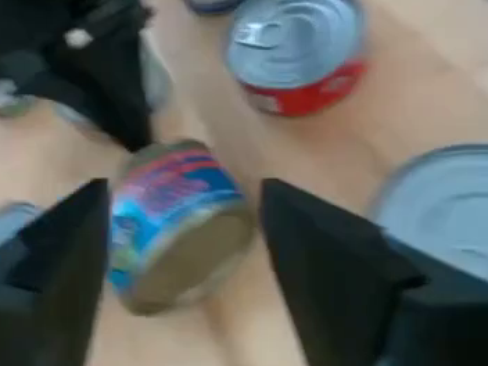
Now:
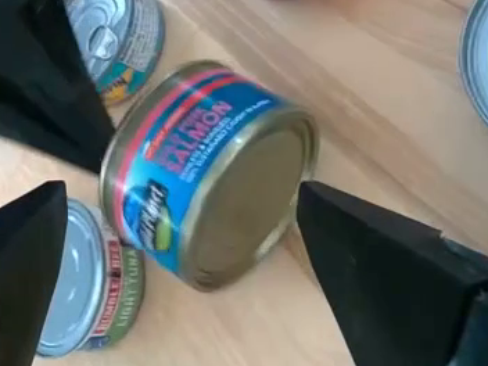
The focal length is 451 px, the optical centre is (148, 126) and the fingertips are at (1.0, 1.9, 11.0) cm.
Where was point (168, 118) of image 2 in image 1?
[158, 175]
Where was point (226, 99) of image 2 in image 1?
[204, 178]
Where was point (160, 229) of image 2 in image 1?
[125, 254]
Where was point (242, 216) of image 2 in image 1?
[183, 266]
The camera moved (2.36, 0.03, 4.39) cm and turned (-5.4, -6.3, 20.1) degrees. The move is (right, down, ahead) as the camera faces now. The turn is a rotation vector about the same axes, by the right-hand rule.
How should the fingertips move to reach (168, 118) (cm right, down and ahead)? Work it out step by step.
In image 1: (158, 175)
Lens distortion: small
Without the rotation = (158, 175) rotated by (5.4, 6.3, -20.1) degrees = (216, 118)
Disparity in x = 216 - 168 = 48 px
Pixels from centre = 216 - 148 = 68 px
Depth = (focal length * move right - pixels from centre * move ahead) / disparity = (451 * 2.36 - 68 * 4.39) / 48 = (1064.36 - 298.52) / 48 = 765.84 / 48 = 16.0 cm
Right of the camera = (x - centre x) * depth / focal length = (168 - 148) * 16.0 / 451 = 0.7 cm
Down from the camera = (y - centre y) * depth / focal length = (118 - 126) * 16.0 / 451 = -0.3 cm
Offset = (right, down, depth) - fingertips = (0.7, -0.3, 16.0) - (1.0, 1.9, 11.0) = (-0.3, -2.2, 5.0) cm
Between the fingers? no
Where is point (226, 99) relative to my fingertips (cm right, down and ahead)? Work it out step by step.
In image 1: (204, 178)
Lens distortion: small
Without the rotation = (204, 178) rotated by (5.4, 6.3, -20.1) degrees = (261, 105)
Disparity in x = 261 - 226 = 35 px
Pixels from centre = 261 - 148 = 113 px
Depth = (focal length * move right - pixels from centre * move ahead) / disparity = (451 * 2.36 - 113 * 4.39) / 35 = (1064.36 - 496.07) / 35 = 568.29 / 35 = 16.2 cm
Right of the camera = (x - centre x) * depth / focal length = (226 - 148) * 16.2 / 451 = 2.8 cm
Down from the camera = (y - centre y) * depth / focal length = (99 - 126) * 16.2 / 451 = -1.0 cm
Offset = (right, down, depth) - fingertips = (2.8, -1.0, 16.2) - (1.0, 1.9, 11.0) = (1.8, -2.9, 5.2) cm
Between the fingers? no
